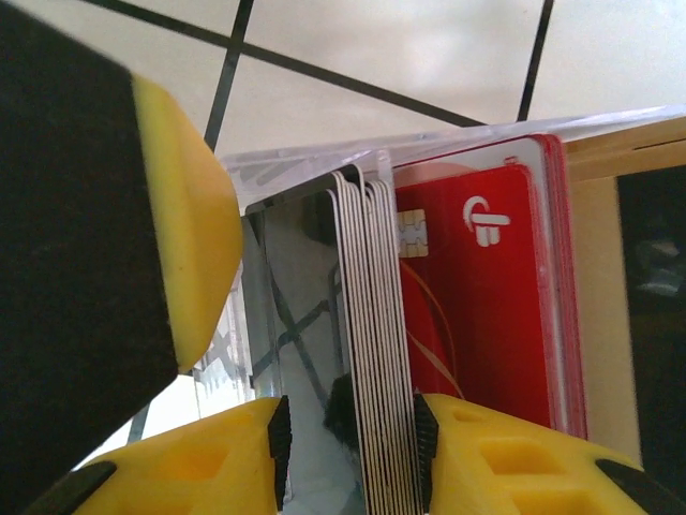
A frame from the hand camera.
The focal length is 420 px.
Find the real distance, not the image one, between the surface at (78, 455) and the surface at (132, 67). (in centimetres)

Roughly 11.7 centimetres.

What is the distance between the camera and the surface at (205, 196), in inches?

Depth: 2.4 inches.

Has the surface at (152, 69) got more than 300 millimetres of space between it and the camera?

no

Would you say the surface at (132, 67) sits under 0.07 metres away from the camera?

no

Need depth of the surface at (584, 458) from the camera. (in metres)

Close to 0.063 metres.

